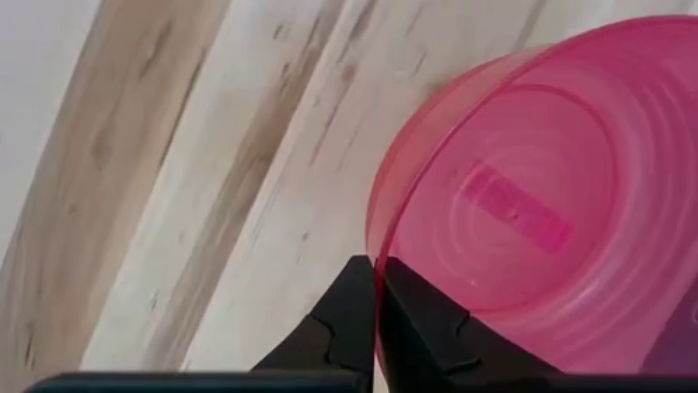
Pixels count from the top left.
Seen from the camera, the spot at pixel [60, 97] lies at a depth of 17.5 cm.
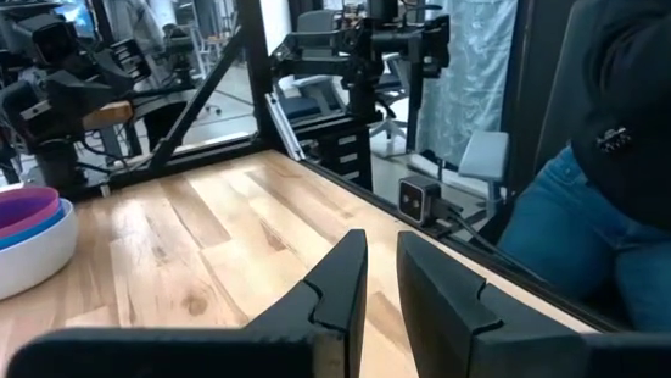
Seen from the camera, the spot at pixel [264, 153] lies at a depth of 79.8 cm.
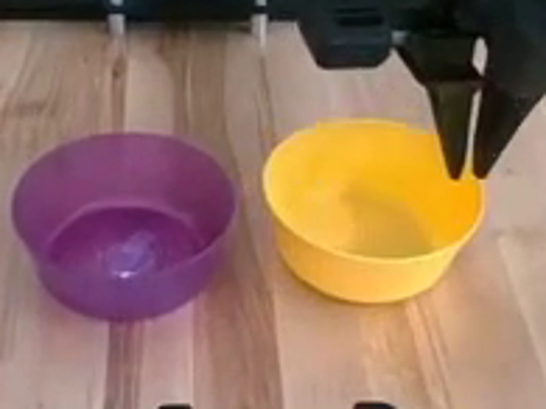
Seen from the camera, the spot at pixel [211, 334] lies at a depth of 47.1 cm.
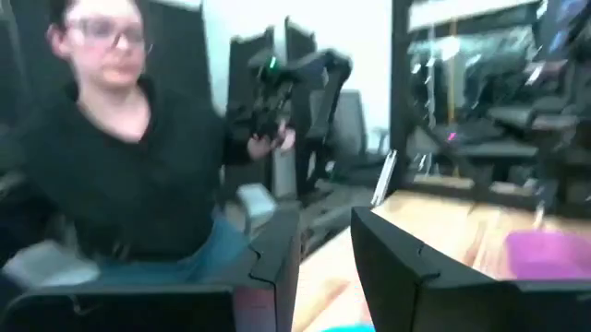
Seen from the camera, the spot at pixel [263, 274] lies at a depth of 6.0 cm.
